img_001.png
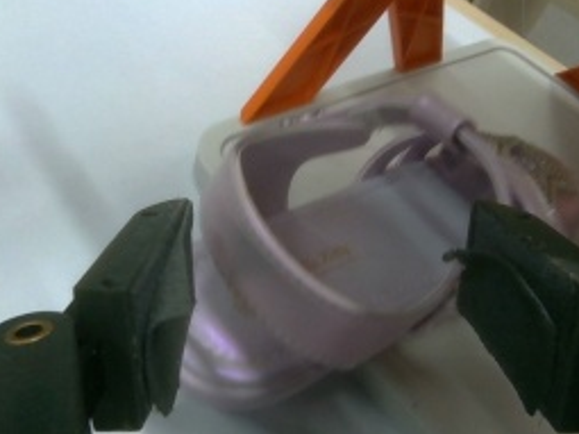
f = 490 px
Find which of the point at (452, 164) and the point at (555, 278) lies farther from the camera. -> The point at (452, 164)
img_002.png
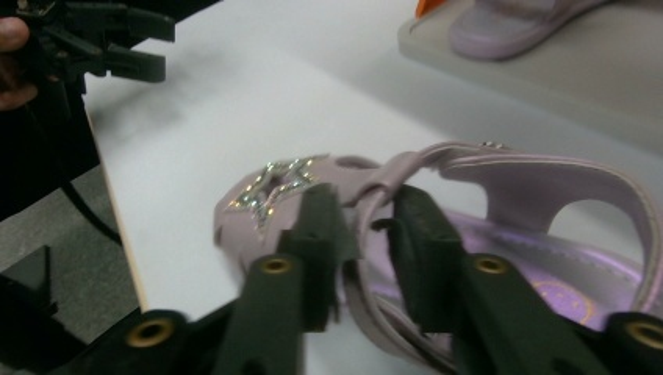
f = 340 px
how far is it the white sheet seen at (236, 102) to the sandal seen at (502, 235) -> About 229 mm
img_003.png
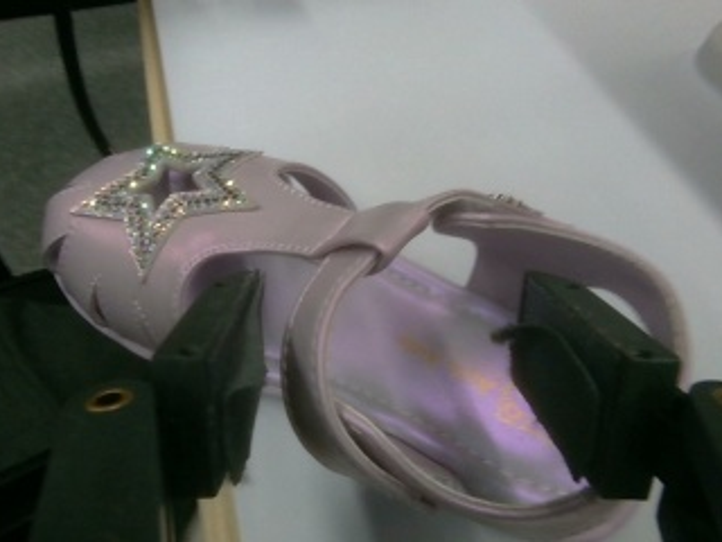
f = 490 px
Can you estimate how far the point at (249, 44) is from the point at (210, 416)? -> About 219 mm
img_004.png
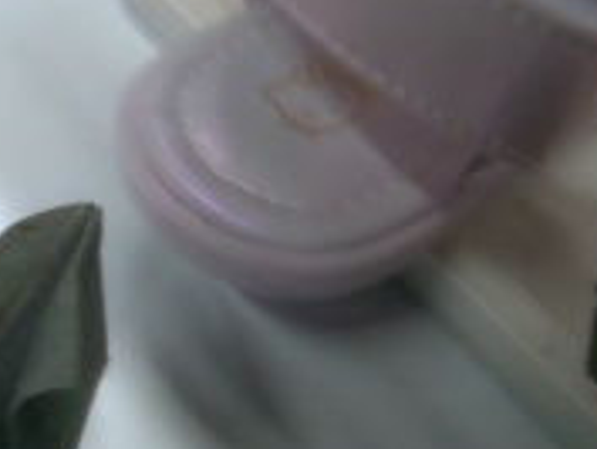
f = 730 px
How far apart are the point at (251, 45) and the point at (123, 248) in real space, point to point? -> About 42 mm
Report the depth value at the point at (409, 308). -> About 134 mm
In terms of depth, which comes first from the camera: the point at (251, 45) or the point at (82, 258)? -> The point at (82, 258)
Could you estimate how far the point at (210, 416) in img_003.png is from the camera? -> About 66 mm
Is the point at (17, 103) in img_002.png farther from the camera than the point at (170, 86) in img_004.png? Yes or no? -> Yes
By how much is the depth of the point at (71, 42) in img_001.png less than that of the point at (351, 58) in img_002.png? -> 37 mm
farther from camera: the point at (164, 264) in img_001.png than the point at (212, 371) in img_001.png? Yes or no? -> No
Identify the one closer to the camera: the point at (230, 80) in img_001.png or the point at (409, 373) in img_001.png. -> The point at (409, 373) in img_001.png
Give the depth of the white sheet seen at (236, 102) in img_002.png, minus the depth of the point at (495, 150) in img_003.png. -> 86 mm
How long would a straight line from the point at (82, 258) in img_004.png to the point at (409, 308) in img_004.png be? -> About 69 mm
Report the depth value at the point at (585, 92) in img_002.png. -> About 179 mm
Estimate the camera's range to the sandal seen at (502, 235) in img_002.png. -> About 139 mm
